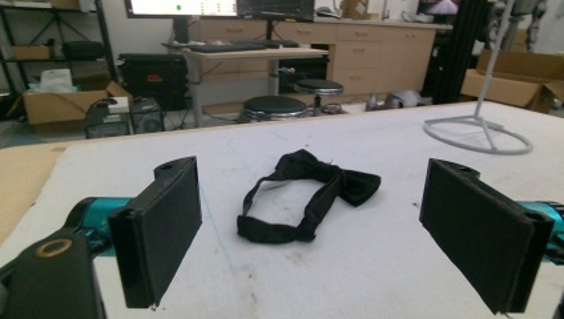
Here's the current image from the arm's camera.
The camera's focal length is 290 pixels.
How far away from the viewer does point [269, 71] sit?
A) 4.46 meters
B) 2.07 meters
B
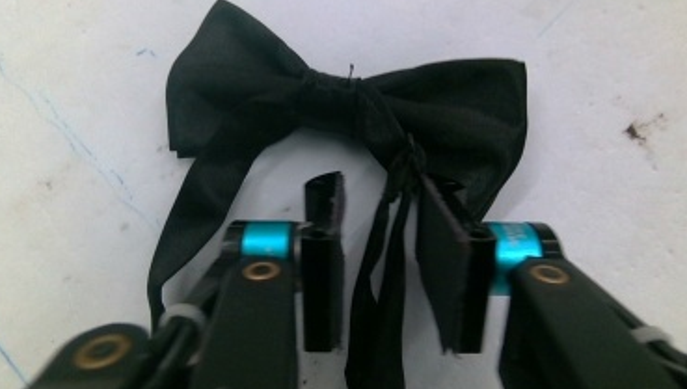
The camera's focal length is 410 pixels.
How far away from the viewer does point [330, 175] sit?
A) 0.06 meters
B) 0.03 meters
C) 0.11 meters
C
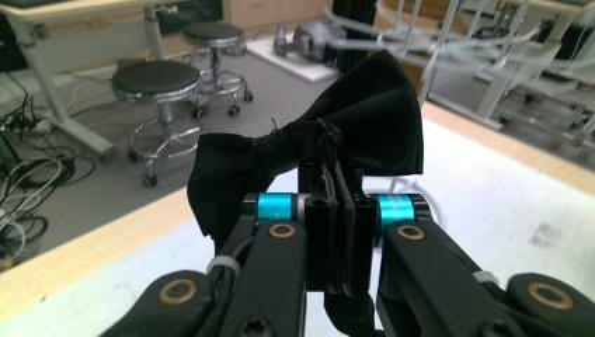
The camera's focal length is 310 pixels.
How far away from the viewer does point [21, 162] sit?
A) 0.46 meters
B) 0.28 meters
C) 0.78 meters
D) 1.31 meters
D
